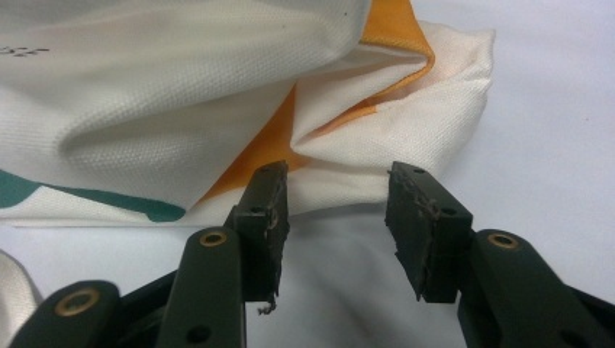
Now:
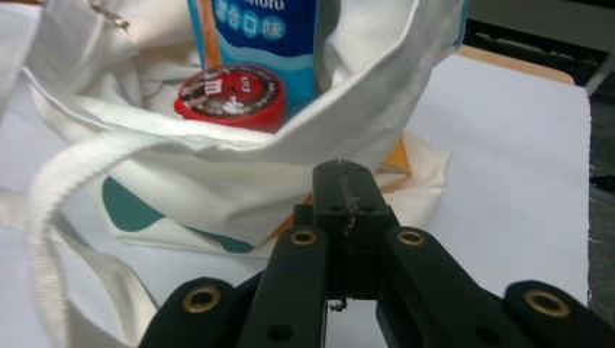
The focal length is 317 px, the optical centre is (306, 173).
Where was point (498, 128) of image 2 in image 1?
[549, 16]
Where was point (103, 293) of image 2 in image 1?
out of view
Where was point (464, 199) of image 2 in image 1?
[514, 112]
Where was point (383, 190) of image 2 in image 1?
[388, 95]
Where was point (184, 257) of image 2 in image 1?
[99, 236]
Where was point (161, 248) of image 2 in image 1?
[66, 227]
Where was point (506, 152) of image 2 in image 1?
[568, 44]
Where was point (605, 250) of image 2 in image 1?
out of view
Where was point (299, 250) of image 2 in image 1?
on the gripper
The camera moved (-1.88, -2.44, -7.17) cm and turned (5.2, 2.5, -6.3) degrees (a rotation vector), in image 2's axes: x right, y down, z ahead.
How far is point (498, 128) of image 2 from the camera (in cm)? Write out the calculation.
Match in image 1: (549, 16)
Lens distortion: small
With the camera's turn undone = (549, 16) rotated by (-5.2, -2.5, 6.3) degrees = (533, 79)
Parallax in y = 79 - 128 = -49 px
Pixels from centre = 79 - 173 = -94 px
Depth = (focal length * move down - pixels from centre * move ahead) / parallax = (317 * (-2.44) - (-94) * (-7.17)) / (-49) = (-773.48 - 673.98) / (-49) = -1447.46 / (-49) = 29.5 cm
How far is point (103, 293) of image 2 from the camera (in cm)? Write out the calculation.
Match in image 1: out of view, so can't triangulate
Depth: about 17.7 cm
